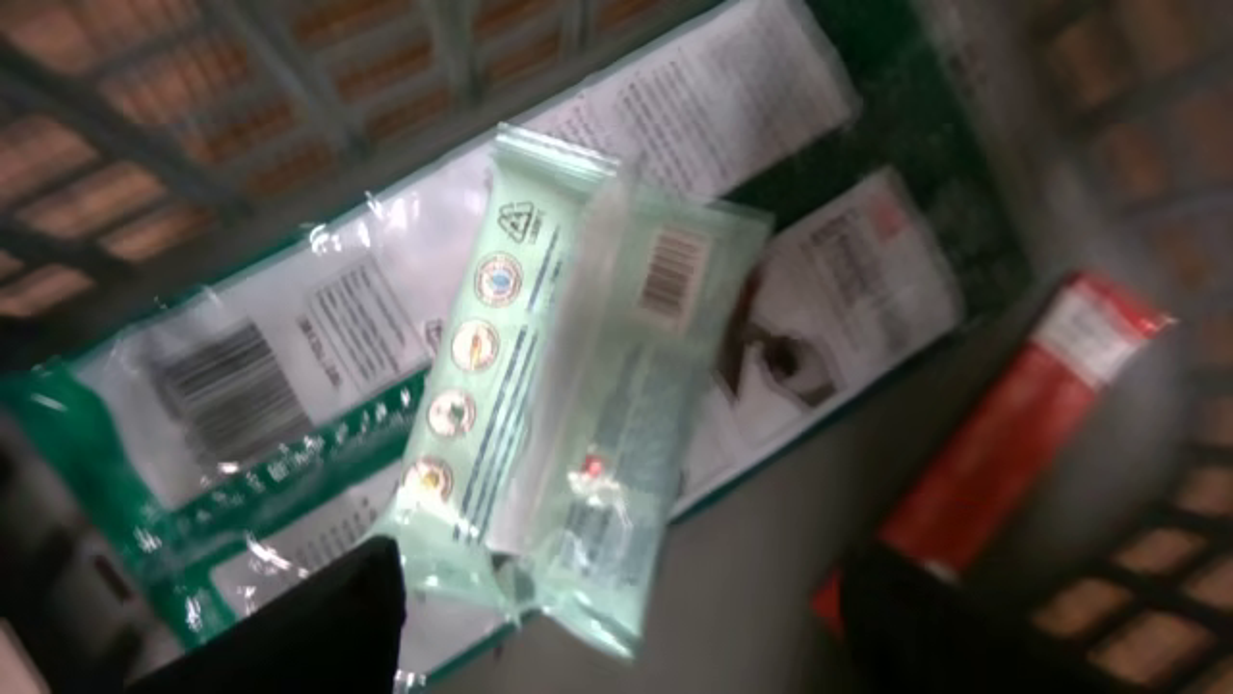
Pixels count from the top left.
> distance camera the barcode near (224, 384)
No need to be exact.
18cm
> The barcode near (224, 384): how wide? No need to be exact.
3cm
